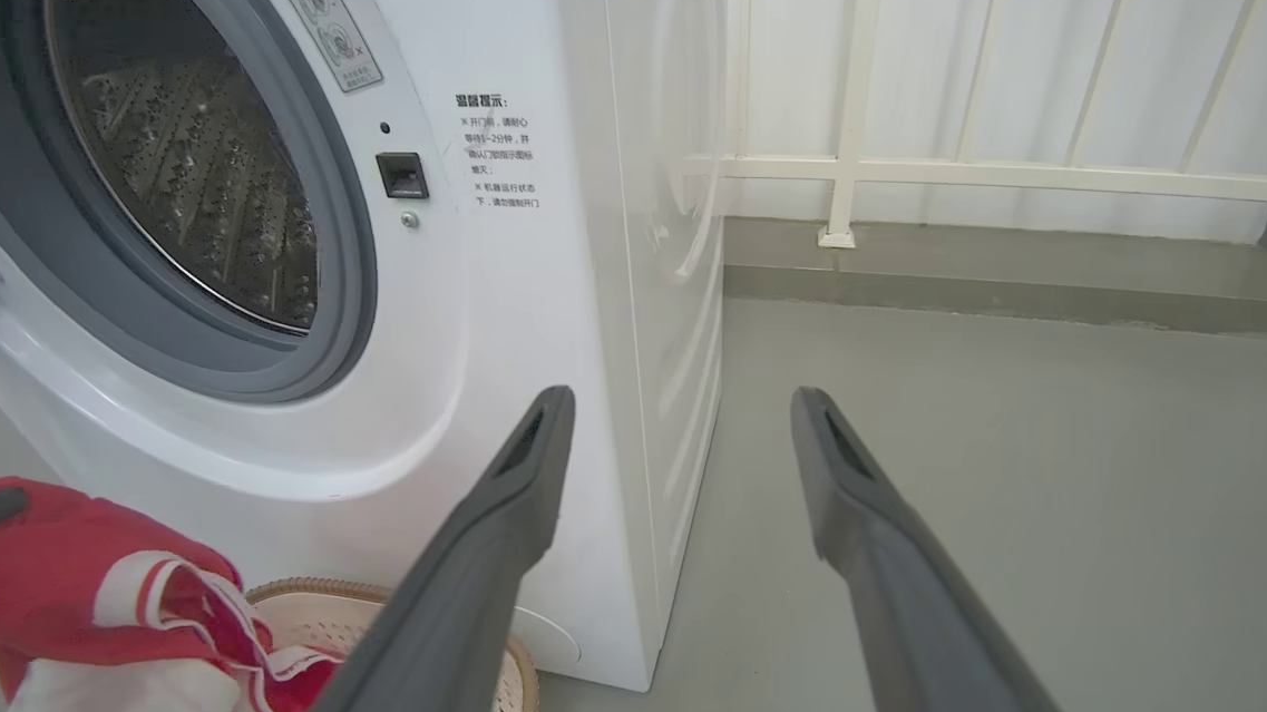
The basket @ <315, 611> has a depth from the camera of 42.5 cm.
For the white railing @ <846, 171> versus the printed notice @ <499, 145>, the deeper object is the white railing.
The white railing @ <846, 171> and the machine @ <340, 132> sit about 85.5 cm from each other.
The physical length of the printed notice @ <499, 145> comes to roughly 4.6 cm.
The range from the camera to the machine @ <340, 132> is 25.8 cm.
